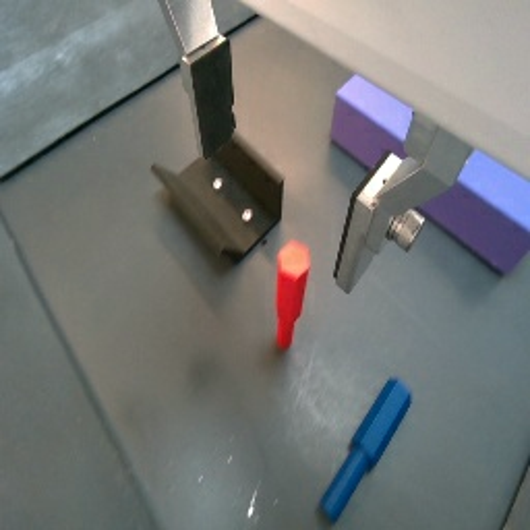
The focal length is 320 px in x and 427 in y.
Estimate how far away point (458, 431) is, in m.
0.271
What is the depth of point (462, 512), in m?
0.246
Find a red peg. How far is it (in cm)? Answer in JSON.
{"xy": [295, 257], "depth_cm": 22.4}
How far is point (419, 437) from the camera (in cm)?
26.9
